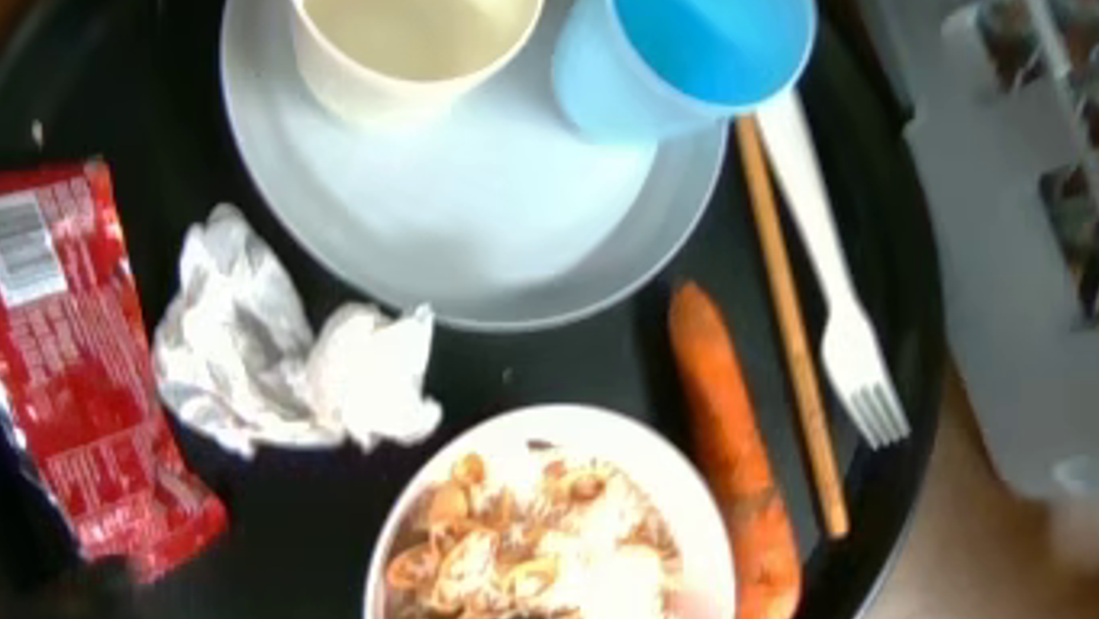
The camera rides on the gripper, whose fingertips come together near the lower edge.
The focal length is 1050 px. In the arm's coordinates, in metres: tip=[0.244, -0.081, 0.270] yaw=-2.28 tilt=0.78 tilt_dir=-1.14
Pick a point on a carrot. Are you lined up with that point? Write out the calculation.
Carrot: pixel (733, 459)
Where the gripper would land if lowered straight down: (336, 517)
Offset right in the picture ≈ 0.135 m
Offset up in the picture ≈ 0.021 m
Picture right, in the arm's axes = (cos(yaw), sin(yaw)) = (cos(-2.28), sin(-2.28)) = (-0.651, -0.759)
Picture up, in the arm's axes = (-sin(yaw), cos(yaw)) = (0.759, -0.651)
Move = offset right * picture right + offset up * picture up = 0.135 * (-0.651, -0.759) + 0.021 * (0.759, -0.651) = (-0.072, -0.116) m
New position = tip + move = (0.244, -0.081) + (-0.072, -0.116) = (0.172, -0.197) m
Distance to move = sqrt((-0.072)^2 + (-0.116)^2) = 0.137 m
Lined up (within 0.02 m)? 0.137 >= 0.02, so no
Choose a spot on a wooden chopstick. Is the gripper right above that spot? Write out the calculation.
Wooden chopstick: pixel (797, 346)
Where the gripper would land if lowered straight down: (336, 517)
Offset right in the picture ≈ 0.172 m
Offset up in the picture ≈ 0.066 m
Picture right, in the arm's axes = (cos(yaw), sin(yaw)) = (cos(-2.28), sin(-2.28)) = (-0.651, -0.759)
Picture up, in the arm's axes = (-sin(yaw), cos(yaw)) = (0.759, -0.651)
Move = offset right * picture right + offset up * picture up = 0.172 * (-0.651, -0.759) + 0.066 * (0.759, -0.651) = (-0.062, -0.174) m
New position = tip + move = (0.244, -0.081) + (-0.062, -0.174) = (0.182, -0.255) m
Distance to move = sqrt((-0.062)^2 + (-0.174)^2) = 0.185 m
Lined up (within 0.02 m)? 0.185 >= 0.02, so no
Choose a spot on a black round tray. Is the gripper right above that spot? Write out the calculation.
Black round tray: pixel (101, 78)
Where the gripper would land if lowered straight down: (336, 517)
Offset right in the picture ≈ -0.086 m
Offset up in the picture ≈ 0.141 m
Picture right, in the arm's axes = (cos(yaw), sin(yaw)) = (cos(-2.28), sin(-2.28)) = (-0.651, -0.759)
Picture up, in the arm's axes = (-sin(yaw), cos(yaw)) = (0.759, -0.651)
Move = offset right * picture right + offset up * picture up = -0.086 * (-0.651, -0.759) + 0.141 * (0.759, -0.651) = (0.163, -0.027) m
New position = tip + move = (0.244, -0.081) + (0.163, -0.027) = (0.407, -0.108) m
Distance to move = sqrt(0.163^2 + (-0.027)^2) = 0.165 m
Lined up (within 0.02 m)? 0.165 >= 0.02, so no
